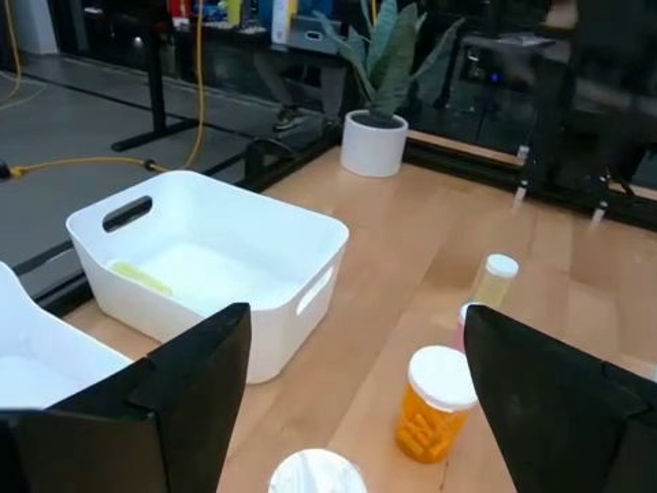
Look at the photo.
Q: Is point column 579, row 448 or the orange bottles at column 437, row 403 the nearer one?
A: point column 579, row 448
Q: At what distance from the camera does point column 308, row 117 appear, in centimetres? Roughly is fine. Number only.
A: 300
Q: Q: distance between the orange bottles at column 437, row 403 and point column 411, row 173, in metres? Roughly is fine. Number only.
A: 0.49
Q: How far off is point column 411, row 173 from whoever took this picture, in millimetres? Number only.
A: 691
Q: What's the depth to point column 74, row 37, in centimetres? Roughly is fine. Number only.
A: 380
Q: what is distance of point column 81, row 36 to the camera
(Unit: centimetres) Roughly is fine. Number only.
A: 378
